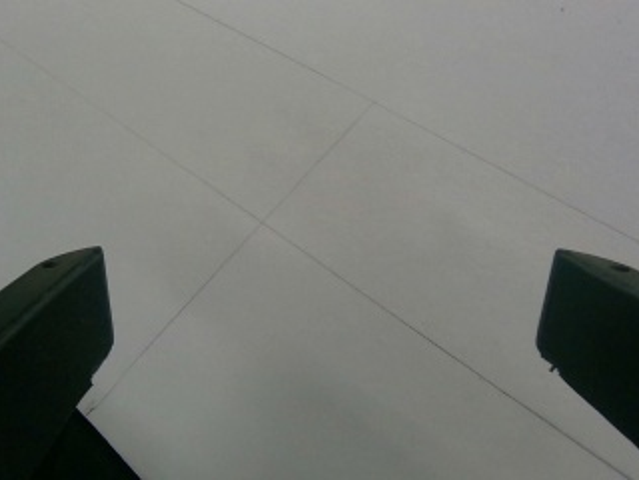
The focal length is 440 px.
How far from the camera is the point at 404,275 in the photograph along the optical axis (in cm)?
19.5

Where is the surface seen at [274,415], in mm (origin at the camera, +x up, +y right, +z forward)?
(-69, -18, 170)

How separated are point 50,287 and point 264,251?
0.438 ft

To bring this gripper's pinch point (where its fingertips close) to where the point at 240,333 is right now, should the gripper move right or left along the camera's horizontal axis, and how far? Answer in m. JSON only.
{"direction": "left", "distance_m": 0.033}

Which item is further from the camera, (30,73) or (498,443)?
(30,73)

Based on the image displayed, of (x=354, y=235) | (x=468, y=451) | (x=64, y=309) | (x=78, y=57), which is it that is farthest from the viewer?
(x=78, y=57)

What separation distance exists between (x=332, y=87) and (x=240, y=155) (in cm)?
6.6

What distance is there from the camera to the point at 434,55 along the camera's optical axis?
0.832 ft

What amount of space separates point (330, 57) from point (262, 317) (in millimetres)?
158

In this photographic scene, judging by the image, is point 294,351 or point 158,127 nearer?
point 294,351

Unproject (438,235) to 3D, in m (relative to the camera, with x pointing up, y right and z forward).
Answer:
(0.002, 0.054, 0.204)

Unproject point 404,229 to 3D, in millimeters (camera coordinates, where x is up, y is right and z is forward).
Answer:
(5, 39, 205)

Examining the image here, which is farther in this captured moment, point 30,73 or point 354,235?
point 30,73

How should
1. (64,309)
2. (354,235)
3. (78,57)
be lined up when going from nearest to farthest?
1. (64,309)
2. (354,235)
3. (78,57)

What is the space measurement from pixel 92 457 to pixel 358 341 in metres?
0.114

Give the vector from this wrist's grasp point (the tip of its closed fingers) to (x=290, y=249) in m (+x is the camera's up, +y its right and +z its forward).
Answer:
(0.002, -0.013, 0.087)

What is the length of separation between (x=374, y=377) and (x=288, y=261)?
62 mm

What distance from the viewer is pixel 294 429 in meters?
0.168

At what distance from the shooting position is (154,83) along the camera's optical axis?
24.4 cm

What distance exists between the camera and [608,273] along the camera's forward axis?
0.080 m

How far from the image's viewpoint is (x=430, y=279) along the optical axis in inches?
7.67

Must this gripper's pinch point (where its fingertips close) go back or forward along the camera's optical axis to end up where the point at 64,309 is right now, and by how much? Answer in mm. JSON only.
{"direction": "back", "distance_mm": 43}

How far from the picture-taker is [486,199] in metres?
0.212

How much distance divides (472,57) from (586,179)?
0.092 metres

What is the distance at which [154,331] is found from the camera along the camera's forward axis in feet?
0.598

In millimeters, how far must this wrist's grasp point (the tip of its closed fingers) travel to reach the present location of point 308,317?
79

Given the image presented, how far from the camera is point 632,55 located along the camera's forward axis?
0.834 feet
